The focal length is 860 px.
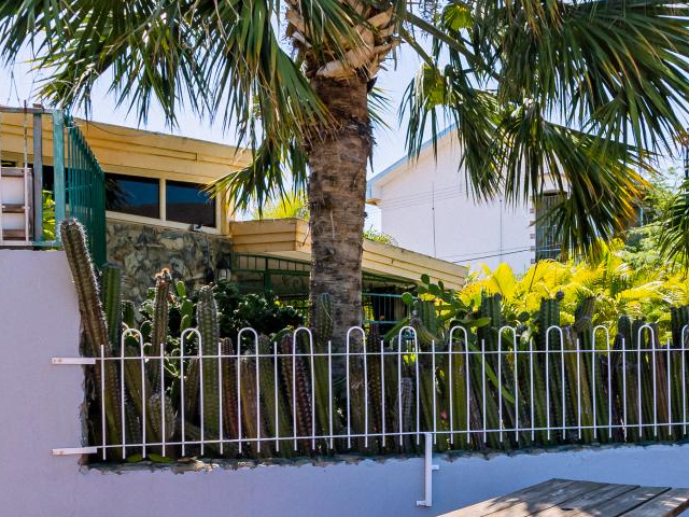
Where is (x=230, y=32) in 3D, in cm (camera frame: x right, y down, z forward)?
(-62, -125, 503)

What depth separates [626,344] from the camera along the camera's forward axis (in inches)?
232

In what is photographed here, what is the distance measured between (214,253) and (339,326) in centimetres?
644

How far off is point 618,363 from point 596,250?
1.22 m

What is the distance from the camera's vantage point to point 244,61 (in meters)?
5.02

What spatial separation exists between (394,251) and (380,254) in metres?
0.40

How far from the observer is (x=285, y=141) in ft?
20.4

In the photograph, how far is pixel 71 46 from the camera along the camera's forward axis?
6283 mm

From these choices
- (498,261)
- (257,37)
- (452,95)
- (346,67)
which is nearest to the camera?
(257,37)

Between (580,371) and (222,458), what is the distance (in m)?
2.45

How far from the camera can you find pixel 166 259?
1108cm

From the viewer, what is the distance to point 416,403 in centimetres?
557

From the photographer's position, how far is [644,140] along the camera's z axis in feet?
20.1

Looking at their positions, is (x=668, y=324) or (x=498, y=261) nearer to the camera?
(x=668, y=324)

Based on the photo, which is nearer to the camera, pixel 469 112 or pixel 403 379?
pixel 403 379

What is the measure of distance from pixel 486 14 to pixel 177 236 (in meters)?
6.65

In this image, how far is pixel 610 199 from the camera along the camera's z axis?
6569 millimetres

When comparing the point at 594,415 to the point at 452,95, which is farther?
the point at 452,95

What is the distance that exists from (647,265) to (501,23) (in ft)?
30.3

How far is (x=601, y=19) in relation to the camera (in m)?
5.87

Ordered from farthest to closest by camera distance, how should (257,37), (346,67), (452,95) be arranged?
1. (452,95)
2. (346,67)
3. (257,37)

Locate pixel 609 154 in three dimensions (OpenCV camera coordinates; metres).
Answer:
(1.99, -0.76, 6.34)

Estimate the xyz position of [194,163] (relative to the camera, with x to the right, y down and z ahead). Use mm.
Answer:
(-1864, -1176, 11253)
